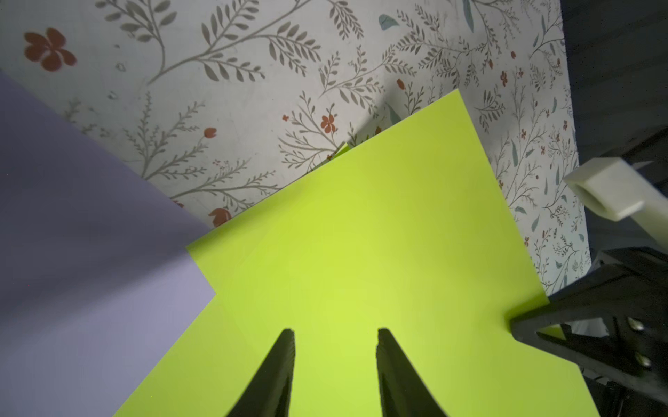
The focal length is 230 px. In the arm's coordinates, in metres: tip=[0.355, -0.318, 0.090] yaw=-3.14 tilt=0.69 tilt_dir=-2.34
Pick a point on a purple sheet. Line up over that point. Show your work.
Purple sheet: at (90, 270)
Spot straight below the gripper: (283, 292)
Error right in the picture ≈ -0.093 m
Error up in the picture ≈ 0.022 m
Picture right, in the arm's axes = (cos(yaw), sin(yaw)) = (cos(-3.14), sin(-3.14)) = (-1.000, -0.002)
Picture up, in the arm's axes = (-sin(yaw), cos(yaw)) = (0.002, -1.000)
Move = error right · picture right + error up · picture up = -0.093 · (-1.000, -0.002) + 0.022 · (0.002, -1.000) = (0.093, -0.022) m
Target = tip + move = (0.355, -0.318) + (0.093, -0.022) = (0.448, -0.340) m
Distance to move = √(0.093² + (-0.022)²) = 0.096 m
Lined up already (within 0.02 m)? 0.096 ≥ 0.02, so no
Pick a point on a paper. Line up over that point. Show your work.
Paper: at (361, 253)
Spot straight below the gripper: (283, 292)
Error right in the picture ≈ 0.046 m
Error up in the picture ≈ 0.023 m
Picture right, in the arm's axes = (cos(yaw), sin(yaw)) = (cos(-3.14), sin(-3.14)) = (-1.000, -0.002)
Picture up, in the arm's axes = (-sin(yaw), cos(yaw)) = (0.002, -1.000)
Move = error right · picture right + error up · picture up = 0.046 · (-1.000, -0.002) + 0.023 · (0.002, -1.000) = (-0.046, -0.023) m
Target = tip + move = (0.355, -0.318) + (-0.046, -0.023) = (0.309, -0.341) m
Distance to move = √((-0.046)² + (-0.023)²) = 0.051 m
Lined up already (within 0.02 m)? 0.051 ≥ 0.02, so no
